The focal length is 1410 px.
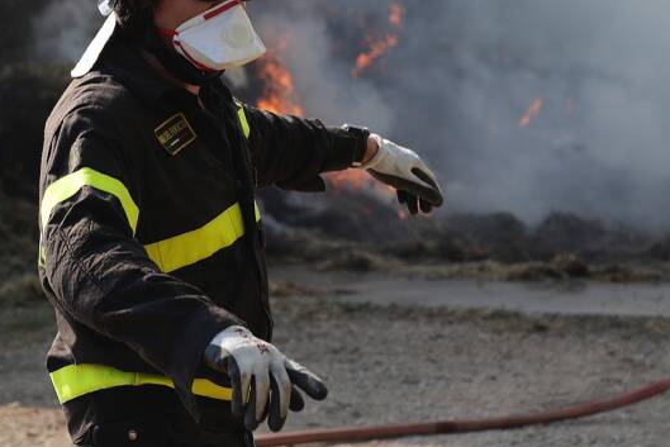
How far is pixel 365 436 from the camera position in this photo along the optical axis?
230 inches

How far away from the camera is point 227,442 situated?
2.51 m

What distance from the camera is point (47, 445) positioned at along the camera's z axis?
5.97 m

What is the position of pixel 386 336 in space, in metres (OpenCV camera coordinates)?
(0.29, 0.63, 7.97)

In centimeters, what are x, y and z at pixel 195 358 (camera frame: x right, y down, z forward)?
(-20, 20, 207)

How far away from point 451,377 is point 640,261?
3.79 metres

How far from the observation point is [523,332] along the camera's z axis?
26.2 feet

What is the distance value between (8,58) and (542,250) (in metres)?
4.90

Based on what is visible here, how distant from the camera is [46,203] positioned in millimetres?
2335

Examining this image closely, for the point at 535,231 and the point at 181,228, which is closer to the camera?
the point at 181,228

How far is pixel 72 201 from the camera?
228 cm

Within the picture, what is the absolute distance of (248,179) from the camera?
8.66 ft

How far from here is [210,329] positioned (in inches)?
81.7

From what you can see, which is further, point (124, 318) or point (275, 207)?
point (275, 207)

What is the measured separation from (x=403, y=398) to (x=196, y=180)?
14.0 ft

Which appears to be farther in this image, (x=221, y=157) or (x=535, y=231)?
(x=535, y=231)

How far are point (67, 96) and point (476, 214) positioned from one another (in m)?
9.84

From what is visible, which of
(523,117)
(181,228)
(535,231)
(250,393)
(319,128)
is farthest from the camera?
(523,117)

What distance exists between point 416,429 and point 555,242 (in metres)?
5.60

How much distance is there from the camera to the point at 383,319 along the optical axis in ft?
27.8

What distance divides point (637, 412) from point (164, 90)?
4181mm

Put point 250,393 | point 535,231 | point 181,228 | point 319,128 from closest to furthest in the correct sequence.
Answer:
point 250,393
point 181,228
point 319,128
point 535,231

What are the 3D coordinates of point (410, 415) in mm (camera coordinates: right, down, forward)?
(339, 855, 6321)
